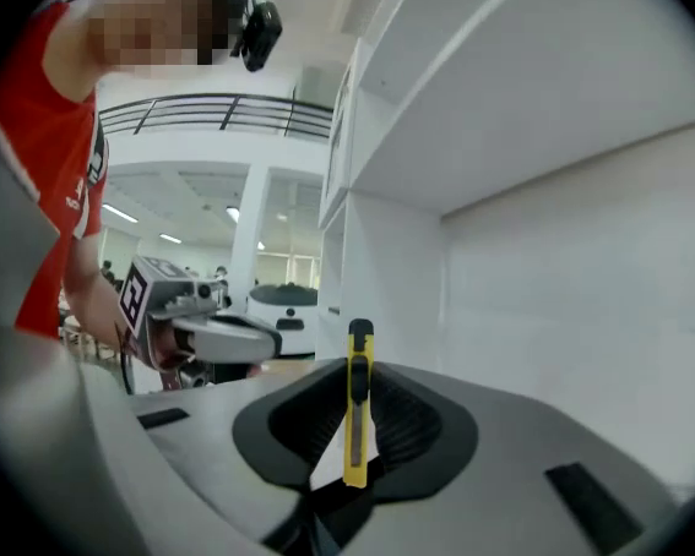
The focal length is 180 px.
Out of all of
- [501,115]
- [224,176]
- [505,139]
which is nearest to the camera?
[501,115]

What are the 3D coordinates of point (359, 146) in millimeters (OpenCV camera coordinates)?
(20, -264, 320)

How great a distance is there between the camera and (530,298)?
0.200 meters

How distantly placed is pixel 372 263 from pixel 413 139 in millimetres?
206

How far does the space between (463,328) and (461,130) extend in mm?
338

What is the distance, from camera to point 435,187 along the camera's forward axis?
0.273 meters

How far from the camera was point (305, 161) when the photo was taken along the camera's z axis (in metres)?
1.809

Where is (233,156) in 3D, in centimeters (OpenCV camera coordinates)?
(-124.1, -126.7, 159.2)

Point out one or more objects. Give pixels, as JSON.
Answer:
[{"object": "yellow utility knife", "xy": [356, 425]}]

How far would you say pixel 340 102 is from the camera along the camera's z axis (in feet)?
1.765

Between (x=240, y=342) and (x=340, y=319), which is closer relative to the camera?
(x=240, y=342)

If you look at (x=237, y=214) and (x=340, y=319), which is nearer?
(x=340, y=319)

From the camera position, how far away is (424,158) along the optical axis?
205mm

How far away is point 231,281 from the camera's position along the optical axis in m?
1.615

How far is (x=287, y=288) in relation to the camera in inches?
44.12

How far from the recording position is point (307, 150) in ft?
5.926

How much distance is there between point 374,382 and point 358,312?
218 mm

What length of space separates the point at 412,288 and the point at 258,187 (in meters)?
1.937
